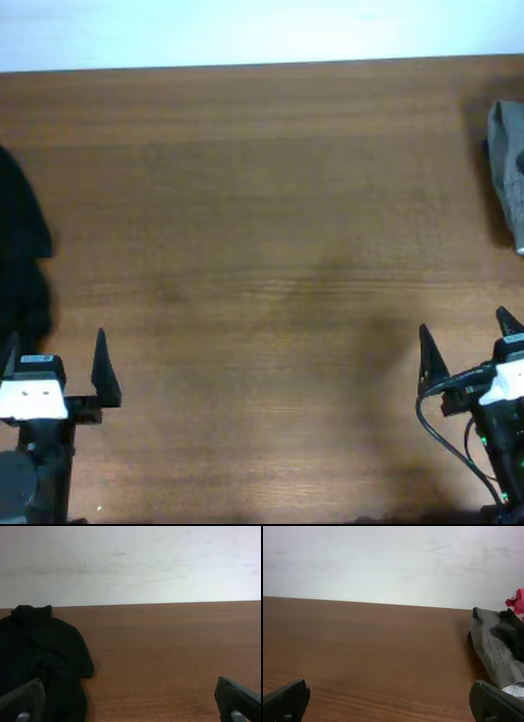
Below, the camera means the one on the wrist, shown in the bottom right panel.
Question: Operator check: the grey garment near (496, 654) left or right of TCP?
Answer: Right, as far as I can tell.

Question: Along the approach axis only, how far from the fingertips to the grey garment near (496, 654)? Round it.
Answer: 0.18 m.

